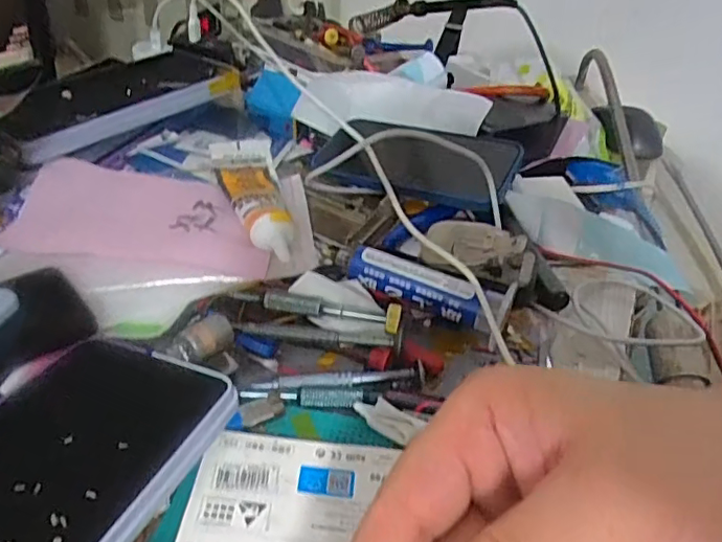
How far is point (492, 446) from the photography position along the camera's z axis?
0.548 feet

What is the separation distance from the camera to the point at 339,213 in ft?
1.437

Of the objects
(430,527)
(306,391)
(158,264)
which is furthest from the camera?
(158,264)

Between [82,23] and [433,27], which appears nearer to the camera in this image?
[82,23]

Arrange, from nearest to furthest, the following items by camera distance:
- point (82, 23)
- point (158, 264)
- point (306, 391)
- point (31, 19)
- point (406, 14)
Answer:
point (306, 391) < point (158, 264) < point (31, 19) < point (82, 23) < point (406, 14)

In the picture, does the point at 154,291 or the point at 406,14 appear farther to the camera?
the point at 406,14

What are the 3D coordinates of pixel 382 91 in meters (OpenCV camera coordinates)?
(0.019, -0.161, 0.525)

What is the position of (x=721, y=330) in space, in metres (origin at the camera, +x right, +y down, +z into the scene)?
(0.423, 0.069, 0.687)

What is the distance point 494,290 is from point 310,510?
17.9 cm

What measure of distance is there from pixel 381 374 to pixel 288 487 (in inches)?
3.45

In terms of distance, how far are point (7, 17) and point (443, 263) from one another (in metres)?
0.380

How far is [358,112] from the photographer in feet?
1.679

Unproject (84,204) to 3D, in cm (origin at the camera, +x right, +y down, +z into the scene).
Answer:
(-18.0, -4.3, 38.0)

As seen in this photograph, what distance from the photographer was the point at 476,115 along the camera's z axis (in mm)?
501

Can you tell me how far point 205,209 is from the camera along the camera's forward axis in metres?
0.396

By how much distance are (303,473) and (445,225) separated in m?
0.207

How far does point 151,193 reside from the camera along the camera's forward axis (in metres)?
0.402

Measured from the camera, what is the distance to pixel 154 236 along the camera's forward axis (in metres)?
0.369

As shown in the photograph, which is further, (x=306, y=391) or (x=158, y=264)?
(x=158, y=264)

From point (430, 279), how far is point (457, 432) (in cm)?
20.2

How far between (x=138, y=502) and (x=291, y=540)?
0.208 feet

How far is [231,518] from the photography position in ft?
0.813

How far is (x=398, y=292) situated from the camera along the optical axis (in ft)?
1.216
